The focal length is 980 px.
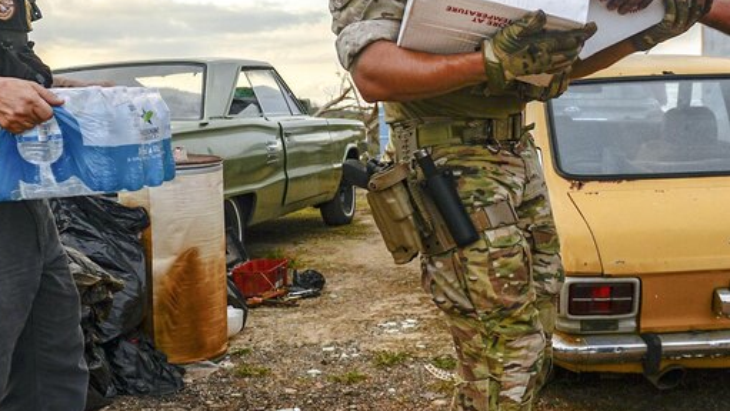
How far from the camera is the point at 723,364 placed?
3.86 meters

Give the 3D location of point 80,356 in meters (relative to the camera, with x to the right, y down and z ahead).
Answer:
(-0.81, 0.43, 2.86)

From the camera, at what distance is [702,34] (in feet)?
44.3

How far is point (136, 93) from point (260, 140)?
5.00 m

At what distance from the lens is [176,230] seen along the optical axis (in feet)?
16.2

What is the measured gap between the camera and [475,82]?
7.35ft

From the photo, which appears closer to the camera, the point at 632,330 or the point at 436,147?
the point at 436,147

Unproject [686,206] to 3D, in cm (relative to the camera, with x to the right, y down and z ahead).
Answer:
(135, 0, 404)

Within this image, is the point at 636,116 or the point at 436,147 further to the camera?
the point at 636,116

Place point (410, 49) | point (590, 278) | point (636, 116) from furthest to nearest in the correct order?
1. point (636, 116)
2. point (590, 278)
3. point (410, 49)

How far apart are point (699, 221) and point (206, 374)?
8.18 ft

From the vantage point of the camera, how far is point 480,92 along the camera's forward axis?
244 centimetres

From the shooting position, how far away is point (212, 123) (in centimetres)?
709

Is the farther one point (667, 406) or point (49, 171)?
point (667, 406)

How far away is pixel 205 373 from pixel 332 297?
190 centimetres

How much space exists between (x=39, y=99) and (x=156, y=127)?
348 millimetres

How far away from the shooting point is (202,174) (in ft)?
16.6

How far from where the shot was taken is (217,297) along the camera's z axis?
5.16 metres

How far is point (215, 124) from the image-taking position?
7.11 m

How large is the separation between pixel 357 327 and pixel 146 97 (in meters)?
3.44

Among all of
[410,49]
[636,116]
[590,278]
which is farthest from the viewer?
[636,116]

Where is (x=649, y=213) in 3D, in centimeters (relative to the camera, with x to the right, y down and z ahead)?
(117, 3, 399)

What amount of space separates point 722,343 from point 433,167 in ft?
6.27
